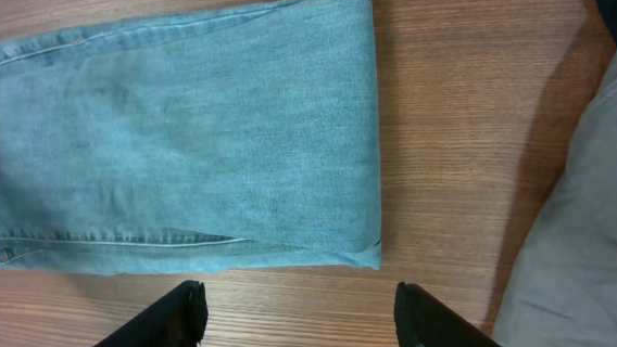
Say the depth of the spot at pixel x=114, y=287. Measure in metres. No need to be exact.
0.37 m from the camera.
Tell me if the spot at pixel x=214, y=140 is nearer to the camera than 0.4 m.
Yep.
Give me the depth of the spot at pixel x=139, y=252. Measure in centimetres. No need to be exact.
Around 34 cm.
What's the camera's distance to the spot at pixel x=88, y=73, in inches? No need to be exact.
Its depth is about 12 in.
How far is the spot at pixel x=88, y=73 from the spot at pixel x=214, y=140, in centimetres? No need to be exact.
Close to 14 cm.
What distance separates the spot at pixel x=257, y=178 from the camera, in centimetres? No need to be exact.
The depth is 29 cm.
